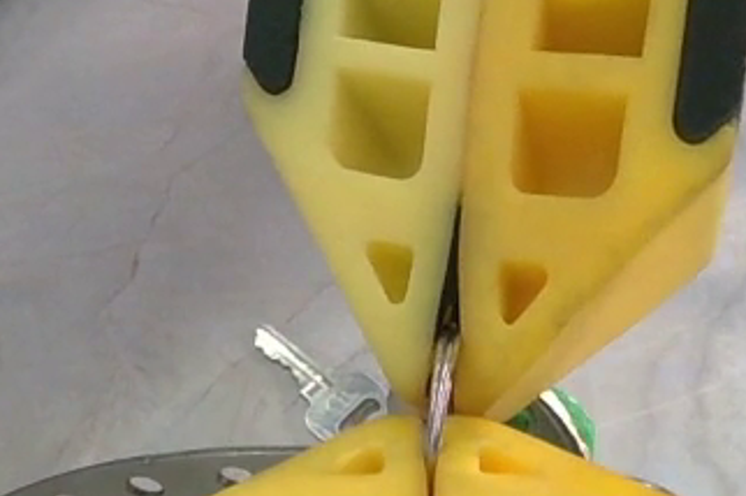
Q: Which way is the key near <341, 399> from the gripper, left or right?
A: left
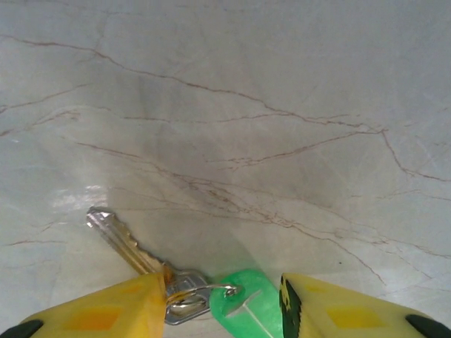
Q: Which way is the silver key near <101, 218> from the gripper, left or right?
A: left
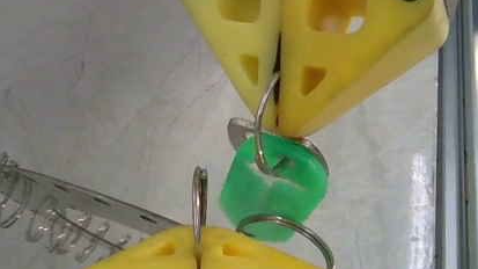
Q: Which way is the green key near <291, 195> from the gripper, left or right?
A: right
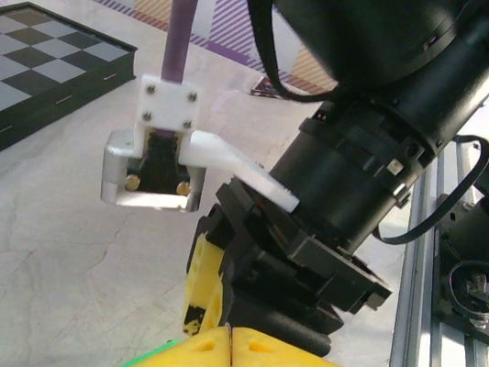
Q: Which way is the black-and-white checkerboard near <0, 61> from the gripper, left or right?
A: left
